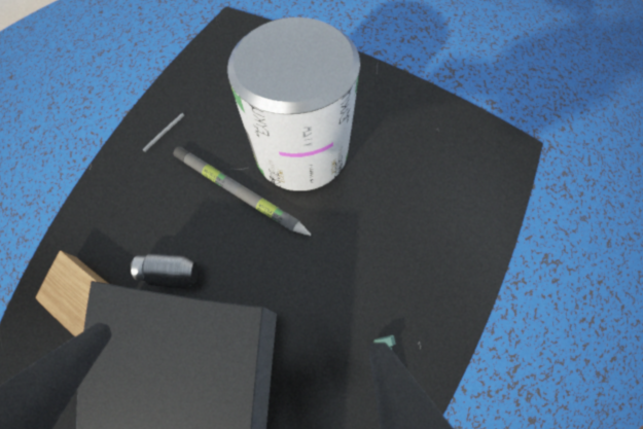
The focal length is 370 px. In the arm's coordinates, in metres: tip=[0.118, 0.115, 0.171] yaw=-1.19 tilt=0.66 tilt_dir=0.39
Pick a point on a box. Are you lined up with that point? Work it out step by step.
Box: pixel (174, 393)
Going straight down, the gripper lands at: (277, 339)
Error right in the picture ≈ -0.049 m
Error up in the picture ≈ -0.034 m
Picture right, in the arm's axes = (cos(yaw), sin(yaw)) = (cos(-1.19), sin(-1.19)) = (0.372, -0.928)
Picture up, in the arm's axes = (-sin(yaw), cos(yaw)) = (0.928, 0.372)
Move = error right × picture right + error up × picture up = -0.049 × (0.372, -0.928) + (-0.034) × (0.928, 0.372) = (-0.050, 0.033) m
New position = tip + move = (0.118, 0.115) + (-0.050, 0.033) = (0.068, 0.148) m
Distance to move = √((-0.050)² + 0.033²) = 0.060 m
Lined up (within 0.02 m)? 0.060 ≥ 0.02, so no
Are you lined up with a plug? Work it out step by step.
Plug: pixel (165, 270)
Going straight down, the gripper lands at: (277, 339)
Error right in the picture ≈ -0.078 m
Error up in the picture ≈ 0.042 m
Picture right, in the arm's axes = (cos(yaw), sin(yaw)) = (cos(-1.19), sin(-1.19)) = (0.372, -0.928)
Picture up, in the arm's axes = (-sin(yaw), cos(yaw)) = (0.928, 0.372)
Move = error right × picture right + error up × picture up = -0.078 × (0.372, -0.928) + 0.042 × (0.928, 0.372) = (0.010, 0.088) m
New position = tip + move = (0.118, 0.115) + (0.010, 0.088) = (0.128, 0.203) m
Distance to move = √(0.010² + 0.088²) = 0.089 m
Lined up (within 0.02 m)? 0.089 ≥ 0.02, so no
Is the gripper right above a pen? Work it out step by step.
Pen: pixel (241, 191)
Going straight down, the gripper lands at: (277, 339)
Error right in the picture ≈ -0.032 m
Error up in the picture ≈ 0.106 m
Picture right, in the arm's axes = (cos(yaw), sin(yaw)) = (cos(-1.19), sin(-1.19)) = (0.372, -0.928)
Picture up, in the arm's axes = (-sin(yaw), cos(yaw)) = (0.928, 0.372)
Move = error right × picture right + error up × picture up = -0.032 × (0.372, -0.928) + 0.106 × (0.928, 0.372) = (0.086, 0.069) m
New position = tip + move = (0.118, 0.115) + (0.086, 0.069) = (0.204, 0.184) m
Distance to move = √(0.086² + 0.069²) = 0.110 m
Lined up (within 0.02 m)? 0.110 ≥ 0.02, so no
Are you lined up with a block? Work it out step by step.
Block: pixel (68, 291)
Going straight down, the gripper lands at: (277, 339)
Error right in the picture ≈ -0.162 m
Error up in the picture ≈ 0.018 m
Picture right, in the arm's axes = (cos(yaw), sin(yaw)) = (cos(-1.19), sin(-1.19)) = (0.372, -0.928)
Picture up, in the arm's axes = (-sin(yaw), cos(yaw)) = (0.928, 0.372)
Move = error right × picture right + error up × picture up = -0.162 × (0.372, -0.928) + 0.018 × (0.928, 0.372) = (-0.044, 0.157) m
New position = tip + move = (0.118, 0.115) + (-0.044, 0.157) = (0.074, 0.272) m
Distance to move = √((-0.044)² + 0.157²) = 0.163 m
Lined up (within 0.02 m)? 0.163 ≥ 0.02, so no
